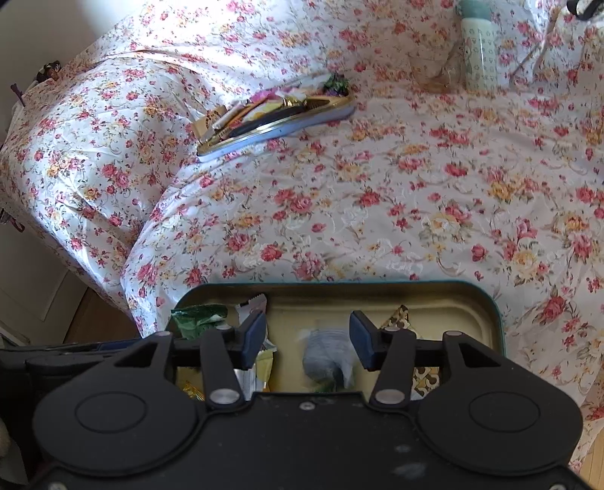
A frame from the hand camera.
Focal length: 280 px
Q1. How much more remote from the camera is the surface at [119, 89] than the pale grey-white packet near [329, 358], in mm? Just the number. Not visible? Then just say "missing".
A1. 205

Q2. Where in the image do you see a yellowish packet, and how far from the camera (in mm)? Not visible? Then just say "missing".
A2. [264, 363], 232 millimetres

